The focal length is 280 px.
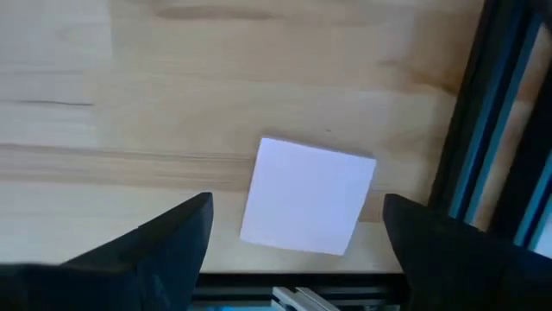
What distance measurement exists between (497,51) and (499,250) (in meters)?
0.14

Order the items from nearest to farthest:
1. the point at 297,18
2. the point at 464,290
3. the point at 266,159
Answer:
1. the point at 464,290
2. the point at 297,18
3. the point at 266,159

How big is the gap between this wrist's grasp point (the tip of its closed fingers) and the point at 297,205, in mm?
76

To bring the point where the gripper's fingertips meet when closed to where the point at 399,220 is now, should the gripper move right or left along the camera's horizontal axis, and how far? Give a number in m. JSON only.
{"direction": "right", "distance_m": 0.032}

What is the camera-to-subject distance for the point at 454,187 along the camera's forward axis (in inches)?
6.87

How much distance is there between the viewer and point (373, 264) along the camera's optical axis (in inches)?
8.41

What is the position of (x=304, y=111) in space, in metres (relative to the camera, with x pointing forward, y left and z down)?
(0.170, -0.019, -0.028)

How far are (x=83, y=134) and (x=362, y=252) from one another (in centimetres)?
20.4

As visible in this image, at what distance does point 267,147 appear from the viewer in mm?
171

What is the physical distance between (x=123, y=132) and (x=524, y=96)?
248 mm

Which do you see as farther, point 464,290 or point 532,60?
point 532,60

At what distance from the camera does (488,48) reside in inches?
6.04

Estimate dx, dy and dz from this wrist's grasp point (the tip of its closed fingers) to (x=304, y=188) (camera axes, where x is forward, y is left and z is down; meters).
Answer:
(0.072, -0.010, 0.002)

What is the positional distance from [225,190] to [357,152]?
3.53 inches

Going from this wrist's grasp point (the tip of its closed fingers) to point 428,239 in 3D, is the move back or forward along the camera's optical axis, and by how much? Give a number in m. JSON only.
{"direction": "back", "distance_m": 0.031}

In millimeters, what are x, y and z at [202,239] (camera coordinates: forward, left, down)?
(88, 22, 26)

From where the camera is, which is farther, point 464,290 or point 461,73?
point 461,73

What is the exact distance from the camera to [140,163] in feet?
0.57

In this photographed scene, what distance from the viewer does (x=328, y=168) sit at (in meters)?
0.18

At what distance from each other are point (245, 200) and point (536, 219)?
0.19 metres

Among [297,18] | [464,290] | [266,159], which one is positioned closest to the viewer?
[464,290]

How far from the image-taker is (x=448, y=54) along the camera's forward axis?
164mm

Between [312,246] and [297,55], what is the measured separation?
0.13 meters

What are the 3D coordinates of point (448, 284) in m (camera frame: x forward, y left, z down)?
(0.072, -0.046, 0.033)

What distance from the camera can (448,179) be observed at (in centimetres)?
18.1

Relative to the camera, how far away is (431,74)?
16.7cm

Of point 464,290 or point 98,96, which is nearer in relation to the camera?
point 464,290
